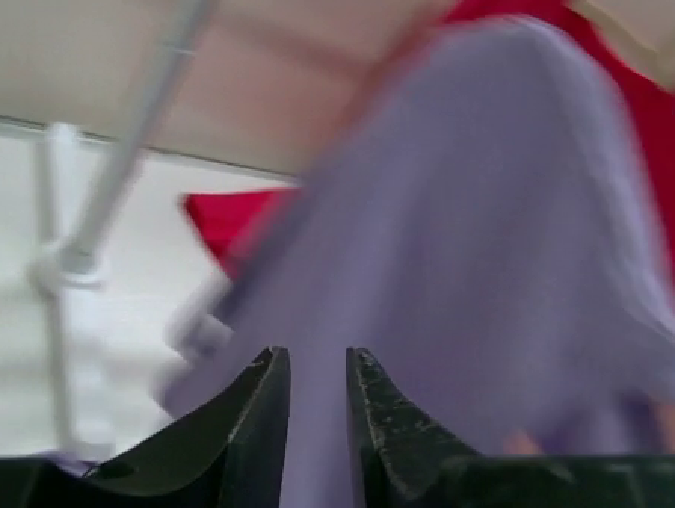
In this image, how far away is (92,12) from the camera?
1.952 ft

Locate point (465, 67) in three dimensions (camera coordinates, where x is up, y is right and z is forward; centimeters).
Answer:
(6.2, 4.3, 20.0)

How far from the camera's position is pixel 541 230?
200 millimetres

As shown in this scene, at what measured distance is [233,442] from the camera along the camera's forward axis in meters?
0.084

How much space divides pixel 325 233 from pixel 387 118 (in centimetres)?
4.5

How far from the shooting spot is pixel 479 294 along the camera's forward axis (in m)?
0.209

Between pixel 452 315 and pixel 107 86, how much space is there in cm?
57.7

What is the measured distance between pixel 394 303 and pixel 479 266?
1.29 inches

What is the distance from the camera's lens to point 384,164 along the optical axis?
207mm

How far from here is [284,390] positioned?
0.477ft

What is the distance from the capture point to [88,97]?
66.3 cm

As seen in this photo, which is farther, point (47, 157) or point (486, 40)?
point (47, 157)

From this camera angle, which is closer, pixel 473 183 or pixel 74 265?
pixel 473 183

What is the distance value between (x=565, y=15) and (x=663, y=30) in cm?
17.8

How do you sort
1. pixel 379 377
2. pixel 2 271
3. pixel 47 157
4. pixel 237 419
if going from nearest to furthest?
pixel 237 419
pixel 379 377
pixel 2 271
pixel 47 157

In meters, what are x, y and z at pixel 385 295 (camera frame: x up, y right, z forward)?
(-0.015, 0.017, 0.214)

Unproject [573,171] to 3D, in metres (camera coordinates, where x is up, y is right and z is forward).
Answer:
(0.027, 0.077, 0.194)

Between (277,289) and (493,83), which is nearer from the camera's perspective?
(493,83)

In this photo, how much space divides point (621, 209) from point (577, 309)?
0.035 meters

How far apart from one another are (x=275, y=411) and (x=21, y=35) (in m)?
0.594

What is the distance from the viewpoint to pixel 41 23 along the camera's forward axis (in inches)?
22.96

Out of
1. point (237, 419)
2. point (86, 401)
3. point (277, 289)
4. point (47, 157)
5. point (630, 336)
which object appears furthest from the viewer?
point (47, 157)

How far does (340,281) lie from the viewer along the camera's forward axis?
8.23 inches
